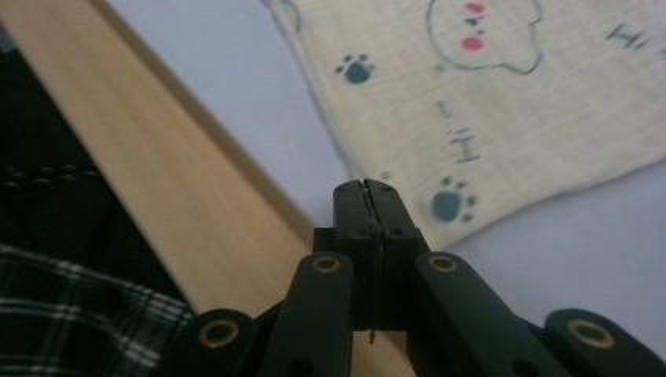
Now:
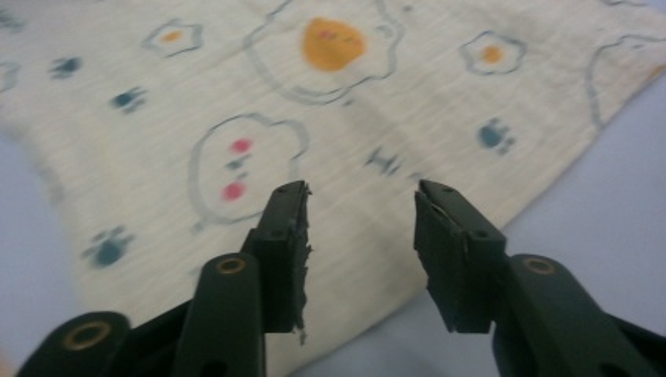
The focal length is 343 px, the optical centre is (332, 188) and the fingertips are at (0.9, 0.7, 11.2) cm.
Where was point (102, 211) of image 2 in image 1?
[344, 41]
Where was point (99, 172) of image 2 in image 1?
[336, 9]
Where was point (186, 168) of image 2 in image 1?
[421, 19]
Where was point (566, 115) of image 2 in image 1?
out of view
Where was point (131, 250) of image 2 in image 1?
[376, 76]
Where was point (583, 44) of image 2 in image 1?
out of view
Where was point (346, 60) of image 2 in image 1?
out of view
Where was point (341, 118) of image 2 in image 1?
out of view
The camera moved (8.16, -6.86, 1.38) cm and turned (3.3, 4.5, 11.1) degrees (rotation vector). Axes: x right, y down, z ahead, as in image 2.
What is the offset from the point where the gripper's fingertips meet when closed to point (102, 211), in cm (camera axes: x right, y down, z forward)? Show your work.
Match in image 1: (344, 41)
Lens distortion: small
With the camera's turn undone = (344, 41) rotated by (-3.3, -4.5, -11.1) degrees = (291, 66)
Shift in x = 291 - 102 = 189 px
Pixels from centre = 291 - 332 = -41 px
Depth = (focal length * move right - pixels from centre * move ahead) / shift = (343 * 8.16 - (-41) * 1.38) / 189 = (2798.88 - (-56.58)) / 189 = 2855.46 / 189 = 15.1 cm
Right of the camera = (x - centre x) * depth / focal length = (102 - 332) * 15.1 / 343 = -10.1 cm
Down from the camera = (y - centre y) * depth / focal length = (211 - 188) * 15.1 / 343 = 1.0 cm
From the fingertips = (right, down, depth) - fingertips = (-10.1, 1.0, 15.1) - (0.9, 0.7, 11.2) = (-11.0, 0.3, 3.9) cm
Is that point where the fingertips would close? no
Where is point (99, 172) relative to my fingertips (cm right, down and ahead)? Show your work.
Match in image 1: (336, 9)
Lens distortion: small
With the camera's turn undone = (336, 9) rotated by (-3.3, -4.5, -11.1) degrees = (277, 37)
Shift in x = 277 - 99 = 178 px
Pixels from centre = 277 - 332 = -55 px
Depth = (focal length * move right - pixels from centre * move ahead) / shift = (343 * 8.16 - (-55) * 1.38) / 178 = (2798.88 - (-75.9)) / 178 = 2874.78 / 178 = 16.2 cm
Right of the camera = (x - centre x) * depth / focal length = (99 - 332) * 16.2 / 343 = -11.0 cm
Down from the camera = (y - centre y) * depth / focal length = (172 - 188) * 16.2 / 343 = -0.8 cm
From the fingertips = (right, down, depth) - fingertips = (-11.0, -0.8, 16.2) - (0.9, 0.7, 11.2) = (-11.9, -1.5, 5.0) cm
Is that point where the fingertips would close? no
